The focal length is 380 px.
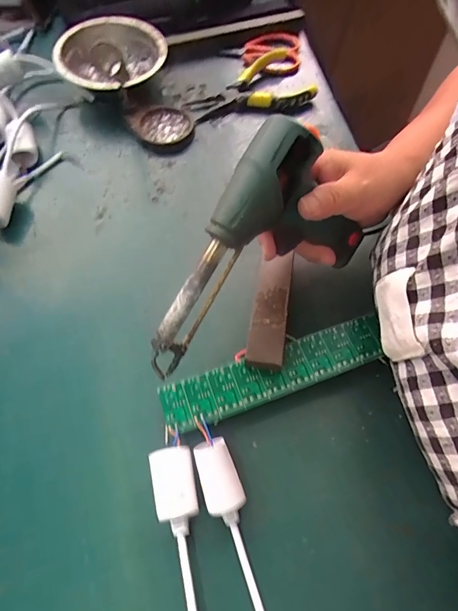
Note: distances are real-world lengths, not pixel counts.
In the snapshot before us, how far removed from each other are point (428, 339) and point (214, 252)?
0.140 m

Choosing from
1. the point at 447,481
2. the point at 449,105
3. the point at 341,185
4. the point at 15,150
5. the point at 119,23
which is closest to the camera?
the point at 447,481

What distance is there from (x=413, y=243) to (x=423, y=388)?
9.2 cm

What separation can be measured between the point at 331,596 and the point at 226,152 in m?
0.423

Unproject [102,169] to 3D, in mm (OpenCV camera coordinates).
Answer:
(-140, -151, 426)

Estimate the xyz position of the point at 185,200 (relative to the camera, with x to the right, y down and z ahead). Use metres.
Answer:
(-0.047, -0.115, 0.419)

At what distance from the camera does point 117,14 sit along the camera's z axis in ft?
1.501

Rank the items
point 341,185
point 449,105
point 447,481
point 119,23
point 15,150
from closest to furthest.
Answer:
point 447,481, point 341,185, point 449,105, point 15,150, point 119,23

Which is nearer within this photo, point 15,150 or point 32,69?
point 15,150

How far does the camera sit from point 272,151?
24.0cm

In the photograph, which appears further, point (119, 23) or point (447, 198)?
point (119, 23)

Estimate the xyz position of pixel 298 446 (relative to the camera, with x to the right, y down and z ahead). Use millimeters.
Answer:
(55, 112, 303)

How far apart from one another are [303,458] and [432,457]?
9.8 centimetres

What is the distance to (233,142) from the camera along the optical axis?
1.465ft

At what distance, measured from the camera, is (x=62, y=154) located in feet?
1.429

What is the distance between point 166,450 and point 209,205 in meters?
0.258

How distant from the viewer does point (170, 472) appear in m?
0.273

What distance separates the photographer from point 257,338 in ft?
1.031

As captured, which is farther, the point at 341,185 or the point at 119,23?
the point at 119,23

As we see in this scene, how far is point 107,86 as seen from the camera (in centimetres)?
42.1

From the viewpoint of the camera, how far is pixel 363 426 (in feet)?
1.011

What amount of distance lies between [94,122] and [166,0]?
0.659 ft

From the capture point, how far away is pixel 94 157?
43.6cm
